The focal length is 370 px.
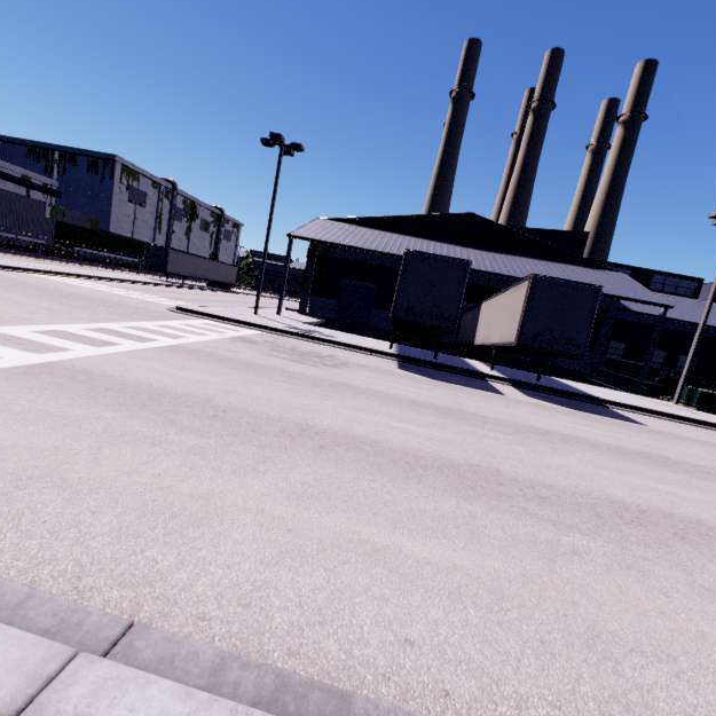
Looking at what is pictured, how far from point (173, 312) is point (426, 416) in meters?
14.4

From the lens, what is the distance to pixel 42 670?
1.65m

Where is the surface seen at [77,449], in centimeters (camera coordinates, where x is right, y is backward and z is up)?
(-310, -403, -101)

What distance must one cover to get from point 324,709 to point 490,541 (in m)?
2.55

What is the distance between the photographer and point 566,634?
9.40ft

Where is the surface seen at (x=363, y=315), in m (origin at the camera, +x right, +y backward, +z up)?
(0.48, -30.80, 3.56)

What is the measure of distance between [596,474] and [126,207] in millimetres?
69760

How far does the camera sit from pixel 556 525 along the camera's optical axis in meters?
4.55

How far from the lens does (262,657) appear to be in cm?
221

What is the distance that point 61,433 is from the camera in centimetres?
430

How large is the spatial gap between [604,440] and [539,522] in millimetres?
6456

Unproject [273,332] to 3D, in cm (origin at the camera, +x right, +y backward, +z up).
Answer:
(-393, -1698, 117)

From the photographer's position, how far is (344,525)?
366 cm

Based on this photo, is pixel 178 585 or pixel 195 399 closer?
pixel 178 585

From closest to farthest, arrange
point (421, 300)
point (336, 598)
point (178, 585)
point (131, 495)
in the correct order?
1. point (178, 585)
2. point (336, 598)
3. point (131, 495)
4. point (421, 300)

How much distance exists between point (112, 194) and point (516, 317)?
2432 inches

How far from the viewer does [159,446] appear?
14.7 ft

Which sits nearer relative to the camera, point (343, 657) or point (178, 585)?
point (343, 657)

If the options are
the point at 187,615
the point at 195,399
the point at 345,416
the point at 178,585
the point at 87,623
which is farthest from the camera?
the point at 345,416

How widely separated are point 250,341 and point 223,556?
1119 cm

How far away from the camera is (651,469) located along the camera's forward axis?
779 centimetres

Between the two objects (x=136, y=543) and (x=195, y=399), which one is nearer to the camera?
(x=136, y=543)

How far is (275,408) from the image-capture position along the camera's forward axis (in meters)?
6.75
